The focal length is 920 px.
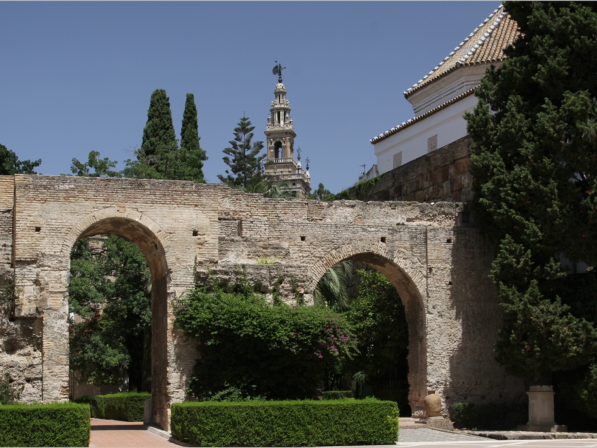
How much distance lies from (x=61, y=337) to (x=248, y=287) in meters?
3.68

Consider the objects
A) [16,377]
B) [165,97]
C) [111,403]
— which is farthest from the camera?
[165,97]

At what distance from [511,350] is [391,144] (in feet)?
39.4

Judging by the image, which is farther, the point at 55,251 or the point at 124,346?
the point at 124,346

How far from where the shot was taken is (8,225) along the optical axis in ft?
57.2

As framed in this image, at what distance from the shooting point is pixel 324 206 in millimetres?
19960

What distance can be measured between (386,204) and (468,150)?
291 cm

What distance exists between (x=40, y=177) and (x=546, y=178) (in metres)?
10.2

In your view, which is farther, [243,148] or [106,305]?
[243,148]

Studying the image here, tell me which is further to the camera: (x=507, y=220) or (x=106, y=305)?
(x=106, y=305)

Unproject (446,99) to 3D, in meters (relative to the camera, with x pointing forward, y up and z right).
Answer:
(27.07, 3.68, 4.38)

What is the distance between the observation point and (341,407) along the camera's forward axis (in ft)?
52.6

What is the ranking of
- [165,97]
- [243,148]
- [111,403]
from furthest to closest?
[243,148], [165,97], [111,403]

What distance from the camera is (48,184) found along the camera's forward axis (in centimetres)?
1759

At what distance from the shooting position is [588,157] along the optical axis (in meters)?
18.6

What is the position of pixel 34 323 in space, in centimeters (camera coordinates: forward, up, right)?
(1710, -186, -495)

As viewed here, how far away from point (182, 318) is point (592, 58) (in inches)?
397

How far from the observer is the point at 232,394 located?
17190mm

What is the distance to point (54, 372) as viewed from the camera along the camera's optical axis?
16.9m

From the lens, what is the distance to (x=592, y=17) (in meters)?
19.1

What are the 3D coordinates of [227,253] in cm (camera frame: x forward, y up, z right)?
(1852, -60, -144)

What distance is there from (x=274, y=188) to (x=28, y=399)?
534 inches

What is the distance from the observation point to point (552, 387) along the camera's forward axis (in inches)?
769
